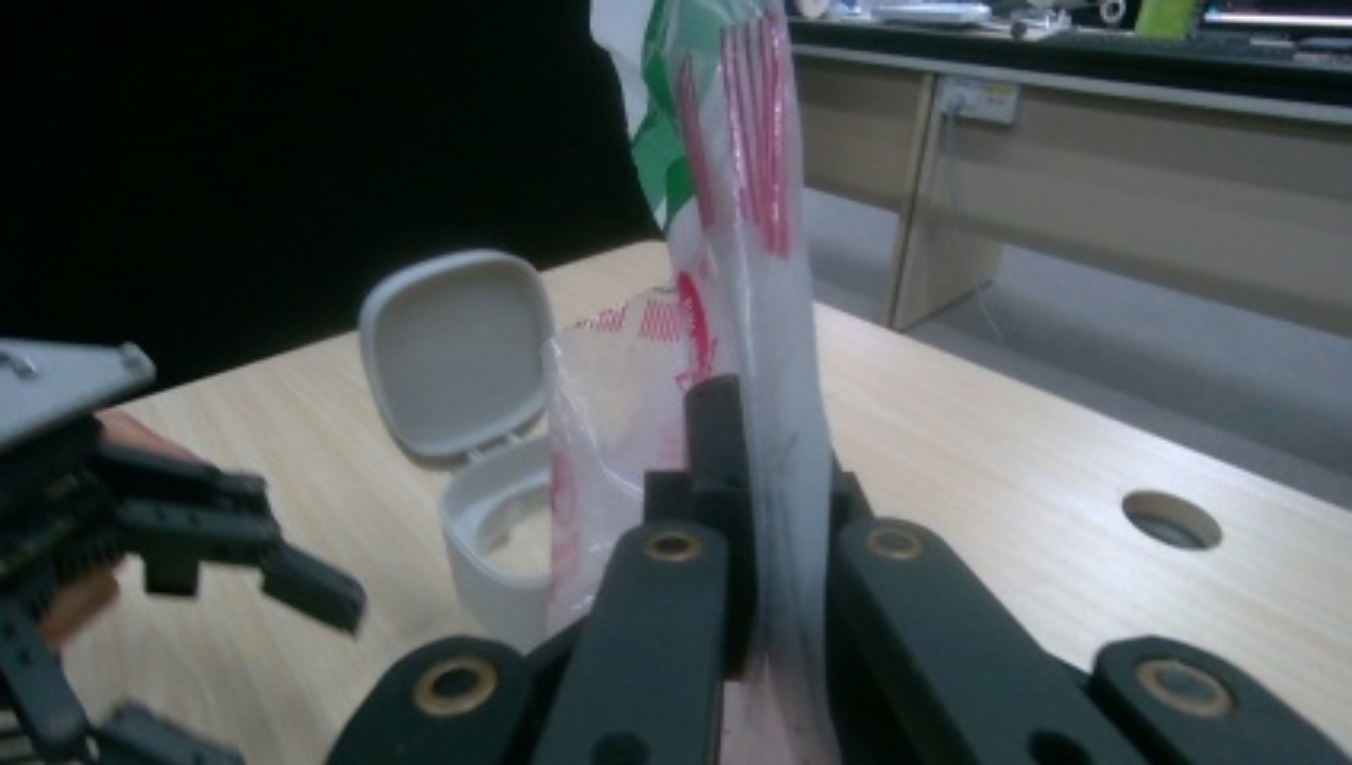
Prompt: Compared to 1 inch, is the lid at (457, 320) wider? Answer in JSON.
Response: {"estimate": true}

